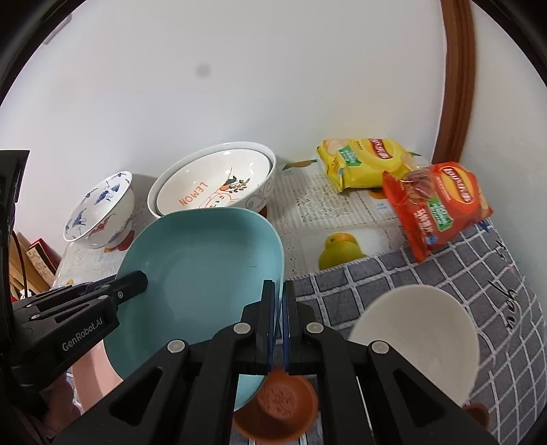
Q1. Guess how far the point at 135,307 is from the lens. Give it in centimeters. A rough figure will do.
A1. 14 cm

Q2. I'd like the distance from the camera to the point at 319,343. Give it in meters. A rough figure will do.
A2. 0.07 m

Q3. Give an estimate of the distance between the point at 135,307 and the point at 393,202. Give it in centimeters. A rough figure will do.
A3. 30 cm

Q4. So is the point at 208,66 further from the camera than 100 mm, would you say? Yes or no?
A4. yes

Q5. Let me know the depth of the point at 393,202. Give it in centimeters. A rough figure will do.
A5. 24 cm

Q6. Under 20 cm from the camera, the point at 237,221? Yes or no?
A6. yes

